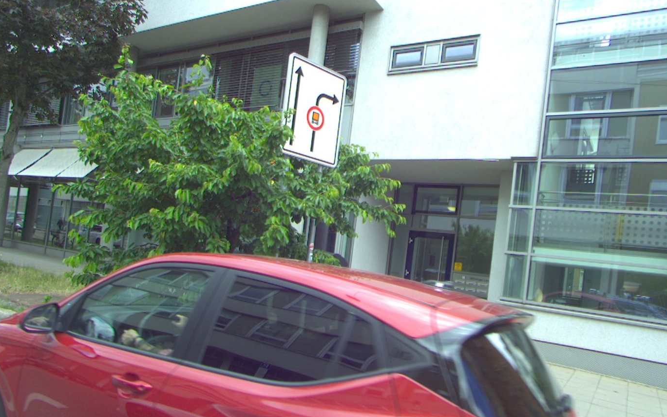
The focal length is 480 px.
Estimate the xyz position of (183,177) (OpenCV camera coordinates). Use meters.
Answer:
(-1.72, -0.34, 5.55)

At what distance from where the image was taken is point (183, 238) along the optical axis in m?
5.65

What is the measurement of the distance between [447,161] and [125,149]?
680cm

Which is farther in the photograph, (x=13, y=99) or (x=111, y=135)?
(x=13, y=99)

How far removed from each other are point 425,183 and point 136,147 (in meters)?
9.02

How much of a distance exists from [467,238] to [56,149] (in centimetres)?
1566

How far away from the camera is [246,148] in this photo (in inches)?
216

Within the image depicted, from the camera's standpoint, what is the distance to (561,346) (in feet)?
28.4

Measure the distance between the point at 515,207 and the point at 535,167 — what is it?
1416mm

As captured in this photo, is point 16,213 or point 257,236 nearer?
point 257,236

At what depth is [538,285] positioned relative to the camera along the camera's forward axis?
408 inches

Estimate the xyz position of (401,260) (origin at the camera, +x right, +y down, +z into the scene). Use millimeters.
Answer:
(2056, 1541, 14588)

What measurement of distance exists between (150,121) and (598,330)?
26.2ft

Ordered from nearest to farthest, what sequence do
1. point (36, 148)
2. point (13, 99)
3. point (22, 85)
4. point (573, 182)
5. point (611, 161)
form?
point (611, 161) < point (22, 85) < point (13, 99) < point (573, 182) < point (36, 148)

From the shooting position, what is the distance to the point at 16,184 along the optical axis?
23013mm

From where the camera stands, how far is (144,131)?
6.04 meters

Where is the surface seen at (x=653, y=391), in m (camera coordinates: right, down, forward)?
(5.14, 2.83, 7.54)

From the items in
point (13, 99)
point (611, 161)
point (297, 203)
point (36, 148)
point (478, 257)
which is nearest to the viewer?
point (297, 203)

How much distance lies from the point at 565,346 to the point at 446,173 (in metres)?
4.72

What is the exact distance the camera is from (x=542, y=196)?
1009 cm

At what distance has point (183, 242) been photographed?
232 inches

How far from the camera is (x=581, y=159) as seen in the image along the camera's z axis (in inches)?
353
